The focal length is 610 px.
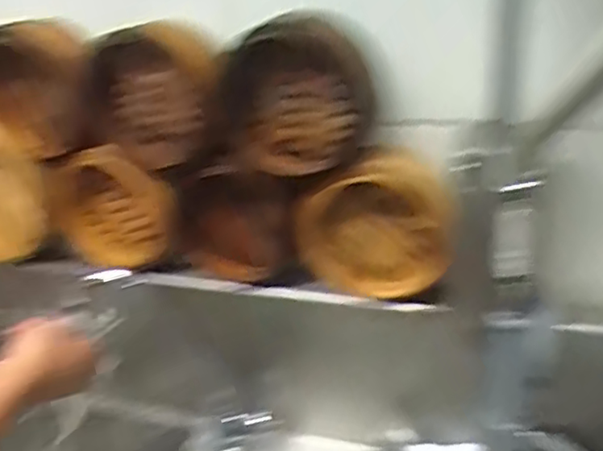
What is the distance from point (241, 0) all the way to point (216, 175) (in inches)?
10.88

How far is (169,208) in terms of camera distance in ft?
2.212

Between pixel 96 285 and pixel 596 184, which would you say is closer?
pixel 596 184

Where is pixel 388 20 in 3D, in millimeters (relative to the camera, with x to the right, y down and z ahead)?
(161, -377, 1129)

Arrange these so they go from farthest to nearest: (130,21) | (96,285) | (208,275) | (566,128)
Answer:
(208,275) → (96,285) → (130,21) → (566,128)

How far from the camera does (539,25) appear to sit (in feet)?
1.405

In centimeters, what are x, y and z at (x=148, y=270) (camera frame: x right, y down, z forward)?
(-18.0, 5.3, 72.5)

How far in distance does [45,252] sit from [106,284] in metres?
0.172

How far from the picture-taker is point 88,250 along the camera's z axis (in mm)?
762

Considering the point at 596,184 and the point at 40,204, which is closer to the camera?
the point at 596,184

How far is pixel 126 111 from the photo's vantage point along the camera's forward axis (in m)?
0.655

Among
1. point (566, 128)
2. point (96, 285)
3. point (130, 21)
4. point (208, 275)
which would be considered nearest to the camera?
point (566, 128)

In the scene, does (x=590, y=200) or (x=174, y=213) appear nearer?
(x=590, y=200)

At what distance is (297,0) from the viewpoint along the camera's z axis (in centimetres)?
91.1

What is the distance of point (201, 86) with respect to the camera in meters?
0.608

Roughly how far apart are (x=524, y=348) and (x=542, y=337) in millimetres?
20

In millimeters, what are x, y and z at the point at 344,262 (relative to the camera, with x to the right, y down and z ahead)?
(45, 38, 636)

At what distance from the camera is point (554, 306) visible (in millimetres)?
570

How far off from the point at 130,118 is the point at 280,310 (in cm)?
37.8

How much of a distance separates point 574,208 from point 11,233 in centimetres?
68.5

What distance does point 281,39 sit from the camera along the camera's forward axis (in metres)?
0.581

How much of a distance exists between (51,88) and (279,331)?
1.573ft

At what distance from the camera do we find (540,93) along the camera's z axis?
46.8 cm
